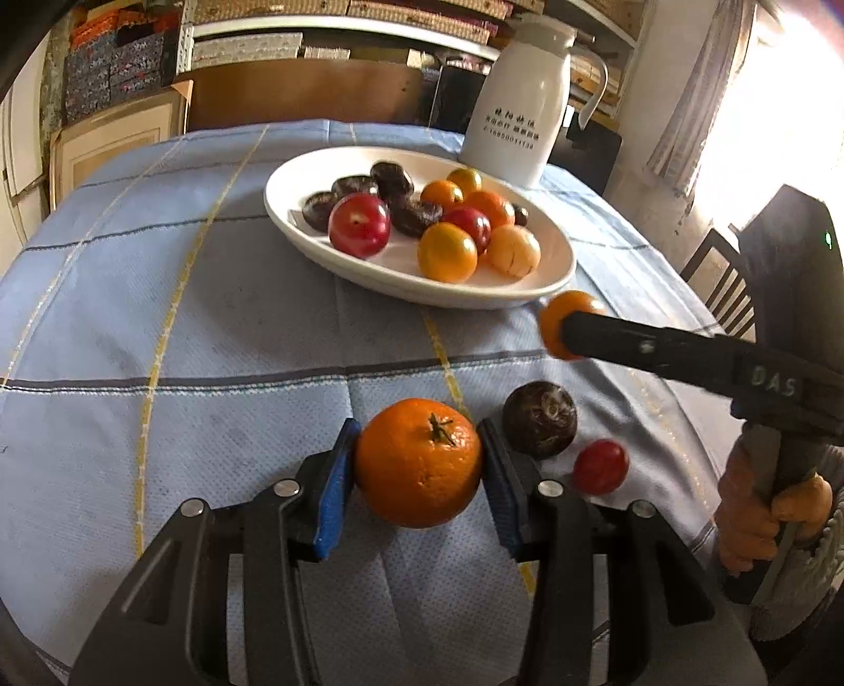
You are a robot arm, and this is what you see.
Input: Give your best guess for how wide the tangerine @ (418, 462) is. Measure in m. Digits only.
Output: 0.041
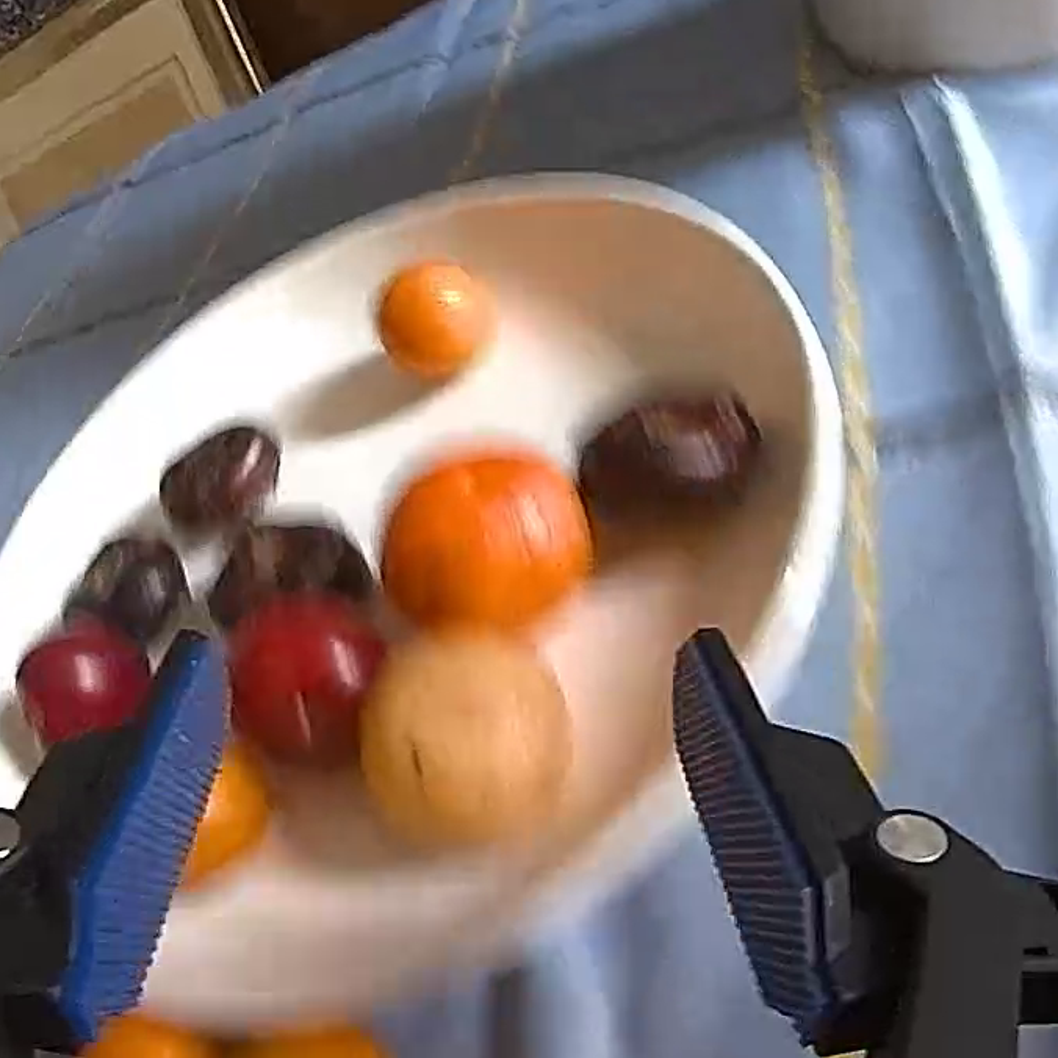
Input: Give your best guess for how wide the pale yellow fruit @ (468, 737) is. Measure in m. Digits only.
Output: 0.041
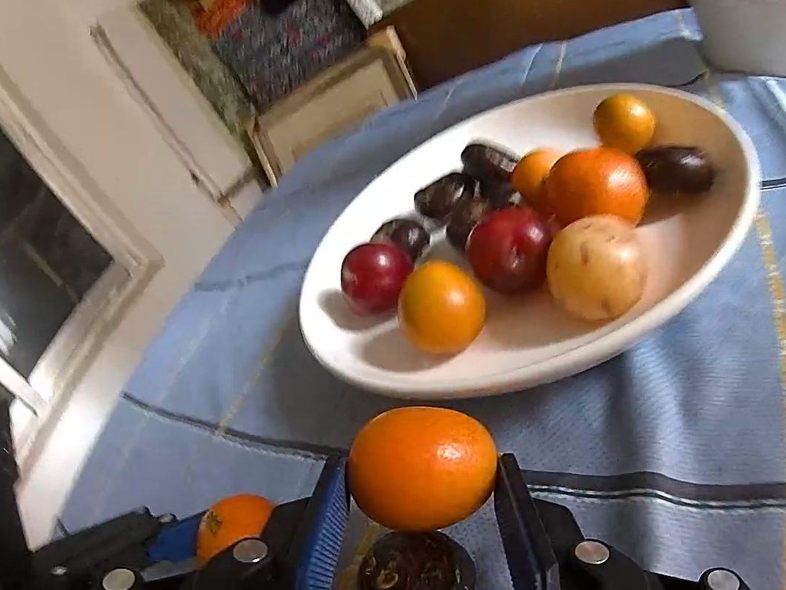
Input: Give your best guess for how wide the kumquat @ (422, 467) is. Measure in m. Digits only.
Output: 0.038
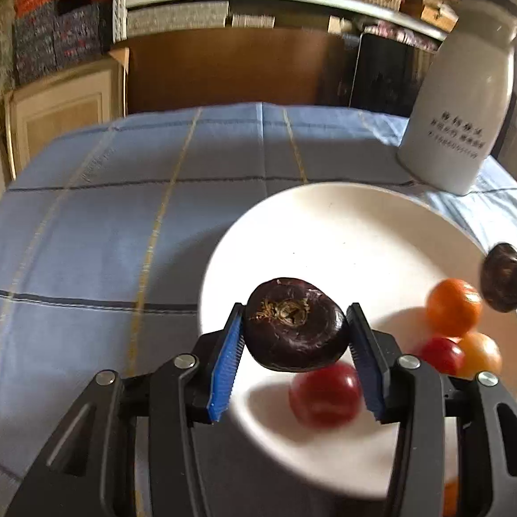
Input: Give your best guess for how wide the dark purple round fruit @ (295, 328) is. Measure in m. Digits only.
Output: 0.043
